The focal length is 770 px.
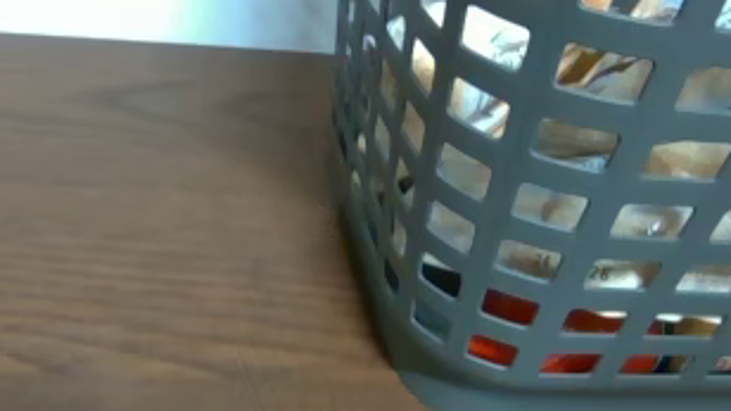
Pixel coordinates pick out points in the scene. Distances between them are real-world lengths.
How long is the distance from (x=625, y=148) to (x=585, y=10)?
43mm

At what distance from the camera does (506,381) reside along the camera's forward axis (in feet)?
0.978

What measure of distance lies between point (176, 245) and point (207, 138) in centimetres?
11.4

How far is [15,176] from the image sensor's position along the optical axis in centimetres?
41.3

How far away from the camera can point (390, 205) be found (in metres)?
0.308

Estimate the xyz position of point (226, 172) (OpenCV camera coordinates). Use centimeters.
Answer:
(-8.4, -2.0, 45.5)

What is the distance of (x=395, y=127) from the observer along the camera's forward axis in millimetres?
297

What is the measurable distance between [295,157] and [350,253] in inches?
3.78

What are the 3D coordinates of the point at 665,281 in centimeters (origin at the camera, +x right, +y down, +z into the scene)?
(9.6, 2.5, 26.8)

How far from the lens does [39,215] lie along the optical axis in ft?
1.274

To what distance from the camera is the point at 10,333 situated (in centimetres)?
31.5

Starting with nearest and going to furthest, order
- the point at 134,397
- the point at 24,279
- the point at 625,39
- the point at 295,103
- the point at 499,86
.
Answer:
the point at 625,39 → the point at 499,86 → the point at 134,397 → the point at 24,279 → the point at 295,103

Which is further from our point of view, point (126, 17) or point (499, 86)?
point (126, 17)

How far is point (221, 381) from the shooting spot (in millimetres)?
317

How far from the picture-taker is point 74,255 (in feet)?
1.202

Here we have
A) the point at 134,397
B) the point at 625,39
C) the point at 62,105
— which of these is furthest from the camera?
the point at 62,105

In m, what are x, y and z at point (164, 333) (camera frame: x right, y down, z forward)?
(-0.090, 0.057, 0.335)

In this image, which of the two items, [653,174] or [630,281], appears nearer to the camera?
[653,174]

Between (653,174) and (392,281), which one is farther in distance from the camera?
(392,281)

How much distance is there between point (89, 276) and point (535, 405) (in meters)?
0.208

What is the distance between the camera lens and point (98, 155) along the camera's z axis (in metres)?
0.445

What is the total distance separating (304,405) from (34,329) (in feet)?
0.405

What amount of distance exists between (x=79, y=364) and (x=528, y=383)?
180 millimetres
